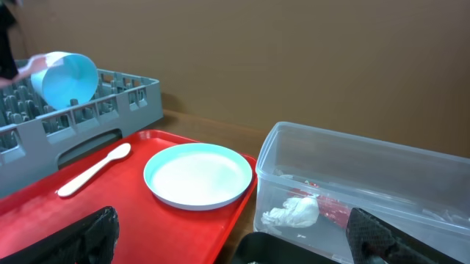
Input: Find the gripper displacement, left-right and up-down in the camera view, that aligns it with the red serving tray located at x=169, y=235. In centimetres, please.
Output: left by 8.3, down by 17.7
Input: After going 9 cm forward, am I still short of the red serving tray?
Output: Yes.
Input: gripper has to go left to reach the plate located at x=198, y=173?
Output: Yes.
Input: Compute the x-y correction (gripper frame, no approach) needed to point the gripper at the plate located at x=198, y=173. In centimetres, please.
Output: left by 6.4, down by 17.6
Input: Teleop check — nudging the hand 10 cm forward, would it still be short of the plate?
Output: Yes.
